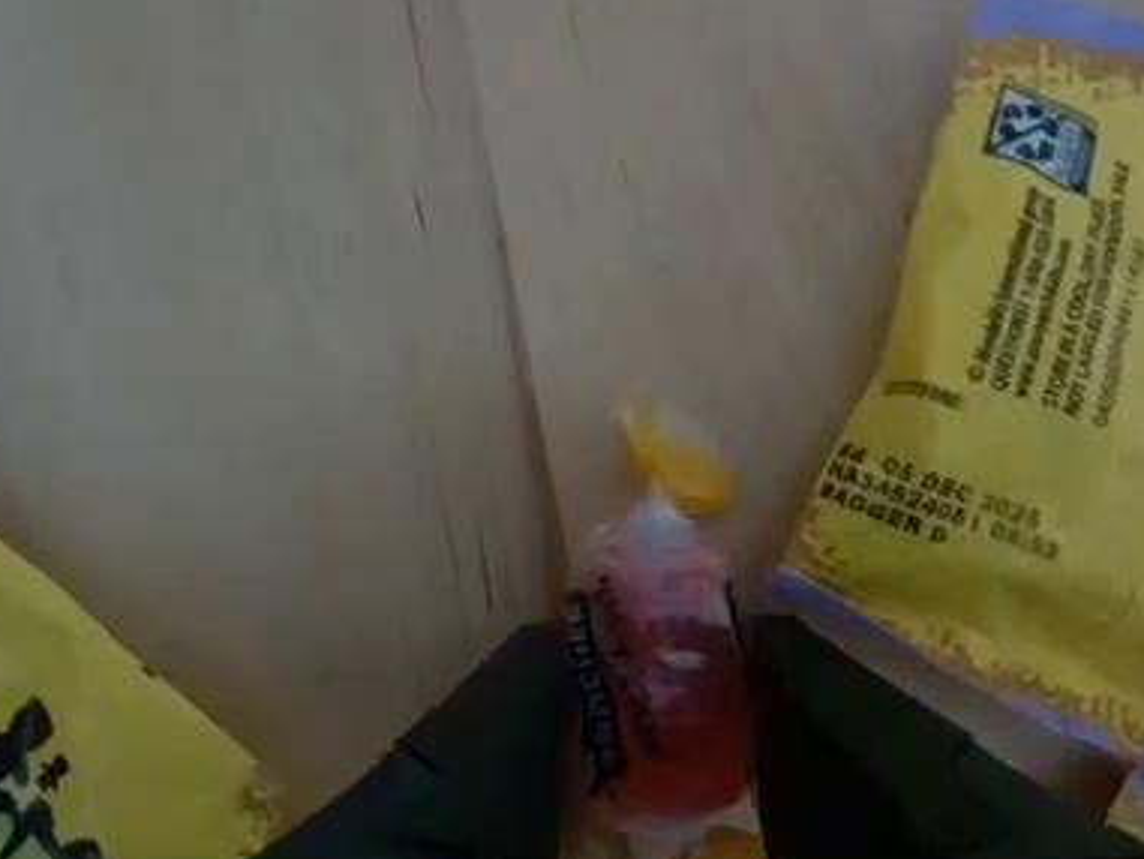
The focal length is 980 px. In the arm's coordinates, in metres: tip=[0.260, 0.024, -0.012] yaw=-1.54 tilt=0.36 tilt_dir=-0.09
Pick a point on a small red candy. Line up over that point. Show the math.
Small red candy: at (653, 650)
Going straight down, the gripper lands at: (633, 653)
Gap right in the picture ≈ 0.001 m
Gap up in the picture ≈ 0.003 m
Picture right, in the arm's axes = (cos(yaw), sin(yaw)) = (cos(-1.54), sin(-1.54)) = (0.031, -1.000)
Picture up, in the arm's axes = (-sin(yaw), cos(yaw)) = (1.000, 0.031)
Move = gap right * picture right + gap up * picture up = 0.001 * (0.031, -1.000) + 0.003 * (1.000, 0.031) = (0.003, -0.001) m
New position = tip + move = (0.260, 0.024) + (0.003, -0.001) = (0.263, 0.023) m
Length of the move = sqrt(0.003^2 + (-0.001)^2) = 0.003 m
Lined up before moving (within 0.02 m)? 0.003 < 0.02, so yes
